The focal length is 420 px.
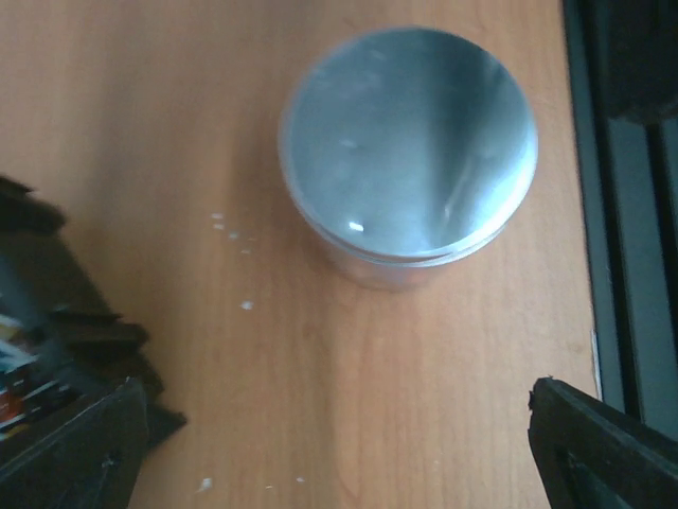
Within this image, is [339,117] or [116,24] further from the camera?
[116,24]

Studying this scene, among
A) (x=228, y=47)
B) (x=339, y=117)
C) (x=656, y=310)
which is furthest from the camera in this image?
(x=228, y=47)

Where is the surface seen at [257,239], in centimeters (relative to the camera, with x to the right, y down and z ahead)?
(-4.4, -1.0, 23.8)

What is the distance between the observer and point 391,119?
0.465 feet

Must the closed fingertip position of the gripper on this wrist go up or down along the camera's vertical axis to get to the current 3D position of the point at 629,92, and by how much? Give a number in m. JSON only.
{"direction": "up", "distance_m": 0.066}

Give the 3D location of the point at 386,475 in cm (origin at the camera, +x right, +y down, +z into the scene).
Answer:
(2.6, 11.1, 20.9)

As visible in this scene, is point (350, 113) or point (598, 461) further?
point (350, 113)

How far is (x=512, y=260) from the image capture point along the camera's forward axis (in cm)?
22.5

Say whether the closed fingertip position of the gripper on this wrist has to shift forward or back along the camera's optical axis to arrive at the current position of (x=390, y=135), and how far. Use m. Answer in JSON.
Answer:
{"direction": "forward", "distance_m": 0.045}

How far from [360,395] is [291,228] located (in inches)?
3.88

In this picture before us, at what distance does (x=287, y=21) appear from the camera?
26.5 centimetres

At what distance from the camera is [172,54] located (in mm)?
266

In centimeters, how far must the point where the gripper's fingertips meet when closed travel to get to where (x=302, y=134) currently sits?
9.0

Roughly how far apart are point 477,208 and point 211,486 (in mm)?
192

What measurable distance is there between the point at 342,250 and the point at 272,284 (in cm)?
10.0

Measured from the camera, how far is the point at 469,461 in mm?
208

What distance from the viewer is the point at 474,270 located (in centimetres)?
22.6

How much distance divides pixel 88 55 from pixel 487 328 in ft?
0.991

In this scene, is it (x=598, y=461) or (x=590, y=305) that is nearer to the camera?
(x=598, y=461)

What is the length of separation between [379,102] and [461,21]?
6.28 inches

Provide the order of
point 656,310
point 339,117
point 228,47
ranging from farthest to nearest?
point 228,47 > point 656,310 > point 339,117

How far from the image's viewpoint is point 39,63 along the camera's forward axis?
0.893ft

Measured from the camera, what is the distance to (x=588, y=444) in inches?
2.88

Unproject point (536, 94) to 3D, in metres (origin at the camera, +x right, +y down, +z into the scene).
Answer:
(0.119, -0.096, 0.243)

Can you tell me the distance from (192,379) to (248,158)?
0.427 feet

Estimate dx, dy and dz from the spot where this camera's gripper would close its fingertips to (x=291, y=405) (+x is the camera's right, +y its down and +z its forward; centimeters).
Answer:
(-2.4, 4.4, 12.4)

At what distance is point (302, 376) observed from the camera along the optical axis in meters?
0.221
